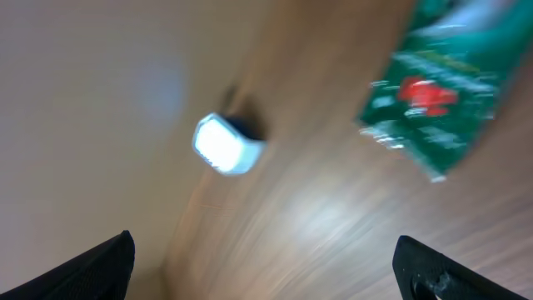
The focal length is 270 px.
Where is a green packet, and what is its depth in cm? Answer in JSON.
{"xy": [434, 101], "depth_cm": 31.3}
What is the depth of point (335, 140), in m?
0.439
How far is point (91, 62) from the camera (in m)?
0.416
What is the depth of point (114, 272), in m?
0.083
